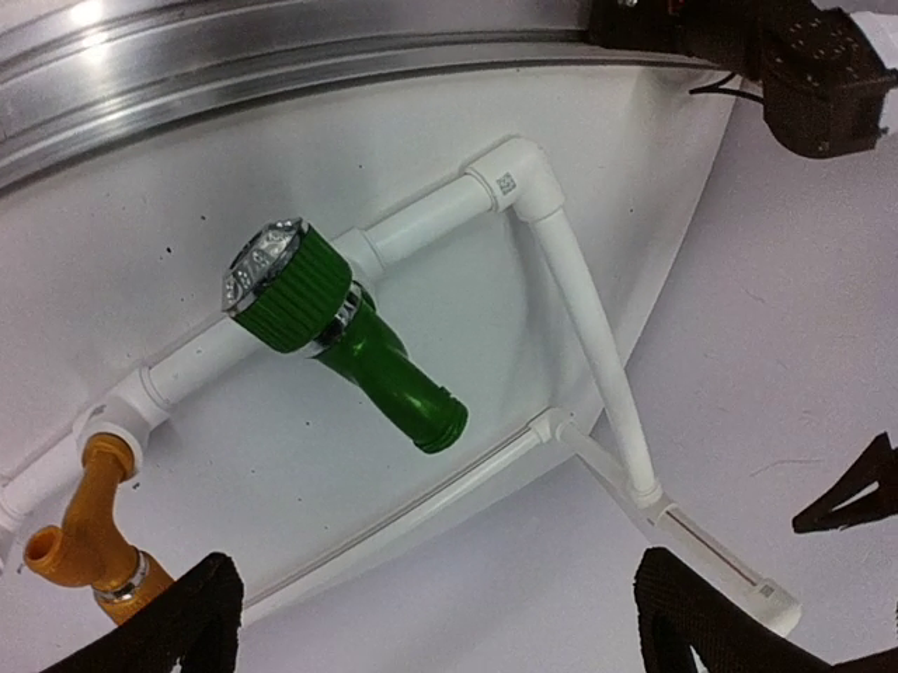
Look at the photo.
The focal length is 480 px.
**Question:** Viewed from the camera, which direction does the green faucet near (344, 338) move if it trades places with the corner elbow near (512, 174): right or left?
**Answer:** right

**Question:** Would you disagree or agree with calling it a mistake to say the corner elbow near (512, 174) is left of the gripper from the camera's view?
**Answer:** agree

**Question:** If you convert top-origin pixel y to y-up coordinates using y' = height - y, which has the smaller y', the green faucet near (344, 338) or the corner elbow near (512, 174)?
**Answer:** the green faucet

